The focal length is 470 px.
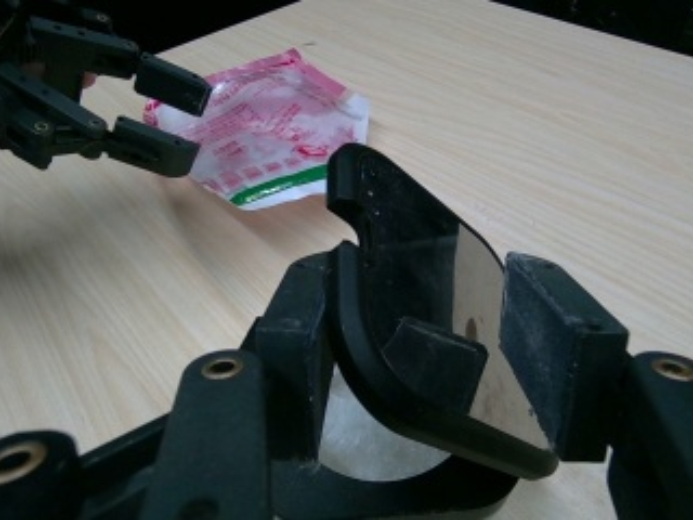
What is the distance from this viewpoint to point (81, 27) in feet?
0.865

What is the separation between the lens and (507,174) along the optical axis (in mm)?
324

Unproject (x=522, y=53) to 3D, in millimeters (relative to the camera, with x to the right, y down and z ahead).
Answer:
(173, -202, 447)

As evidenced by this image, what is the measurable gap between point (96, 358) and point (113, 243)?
8.8cm

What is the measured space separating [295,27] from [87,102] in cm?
23.0

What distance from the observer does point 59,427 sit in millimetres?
229

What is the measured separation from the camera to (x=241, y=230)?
0.310m

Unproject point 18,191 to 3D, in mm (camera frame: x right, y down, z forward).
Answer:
(-240, -50, 361)

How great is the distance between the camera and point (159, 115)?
0.381 m

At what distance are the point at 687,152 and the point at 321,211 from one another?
10.59 inches

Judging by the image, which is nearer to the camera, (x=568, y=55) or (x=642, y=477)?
(x=642, y=477)

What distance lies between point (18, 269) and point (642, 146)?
433 millimetres

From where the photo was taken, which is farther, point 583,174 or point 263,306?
point 583,174

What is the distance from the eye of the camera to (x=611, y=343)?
68mm

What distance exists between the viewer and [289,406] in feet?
0.244

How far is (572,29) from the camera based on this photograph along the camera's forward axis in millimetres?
476

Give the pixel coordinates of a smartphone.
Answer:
[410,269]
